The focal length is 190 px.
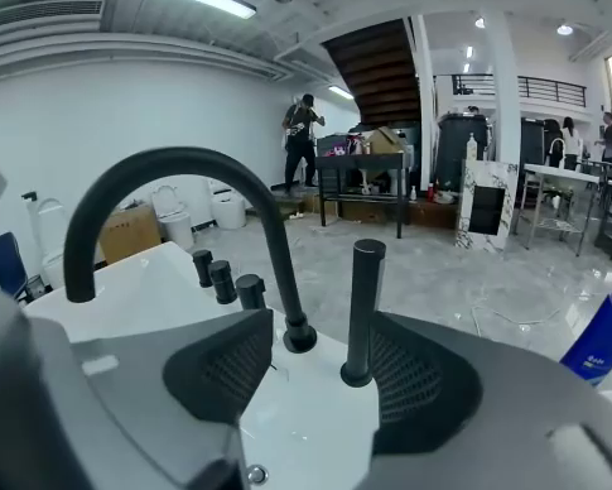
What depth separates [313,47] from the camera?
202.4 cm

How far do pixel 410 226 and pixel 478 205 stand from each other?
2.832ft

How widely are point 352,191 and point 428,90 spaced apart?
5.476ft

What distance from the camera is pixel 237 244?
2188mm

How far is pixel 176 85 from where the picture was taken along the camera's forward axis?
1.84m

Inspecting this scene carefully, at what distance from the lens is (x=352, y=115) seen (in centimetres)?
534.9

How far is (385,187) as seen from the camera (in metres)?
2.40

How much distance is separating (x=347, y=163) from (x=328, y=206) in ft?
3.01

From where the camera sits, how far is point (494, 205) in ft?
3.84

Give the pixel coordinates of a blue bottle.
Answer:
[607,341]

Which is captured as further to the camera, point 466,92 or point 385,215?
point 466,92

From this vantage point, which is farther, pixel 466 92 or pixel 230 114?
pixel 466 92

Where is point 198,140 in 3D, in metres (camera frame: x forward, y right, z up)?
(2.389, -1.622, 1.493)

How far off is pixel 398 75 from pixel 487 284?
3.33m

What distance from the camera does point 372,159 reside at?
1713 mm

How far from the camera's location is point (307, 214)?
2.96 m

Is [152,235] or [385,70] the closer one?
[152,235]

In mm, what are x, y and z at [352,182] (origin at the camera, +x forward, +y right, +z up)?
(2560, 663, 886)
